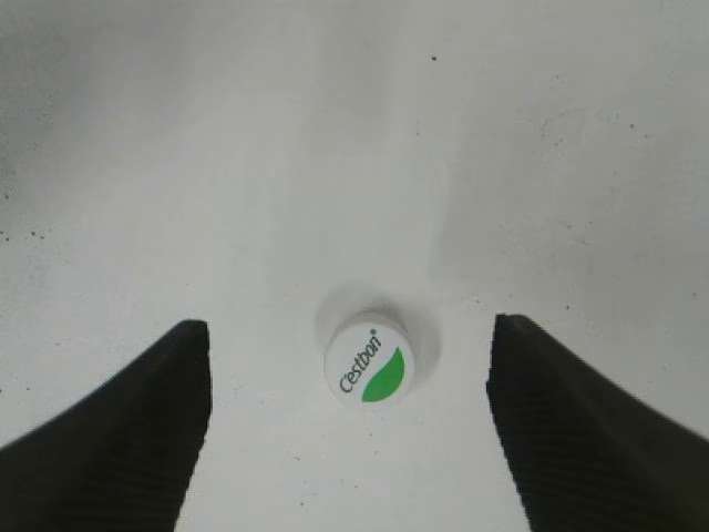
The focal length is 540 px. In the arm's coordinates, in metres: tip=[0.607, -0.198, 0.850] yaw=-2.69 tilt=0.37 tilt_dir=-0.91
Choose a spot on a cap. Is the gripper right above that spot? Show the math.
Cap: pixel (348, 371)
Where the gripper would land: (362, 310)
Error right in the picture ≈ -0.005 m
Error up in the picture ≈ -0.019 m
Picture right, in the arm's axes = (cos(yaw), sin(yaw)) = (cos(-2.69), sin(-2.69)) = (-0.900, -0.436)
Picture up, in the arm's axes = (-sin(yaw), cos(yaw)) = (0.436, -0.900)
Move = error right × picture right + error up × picture up = -0.005 × (-0.900, -0.436) + (-0.019) × (0.436, -0.900) = (-0.004, 0.019) m
Goal = tip + move = (0.607, -0.198) + (-0.004, 0.019) = (0.603, -0.179) m
Distance to move = √((-0.004)² + 0.019²) = 0.019 m
Lined up (within 0.02 m)? 0.019 < 0.02, so yes
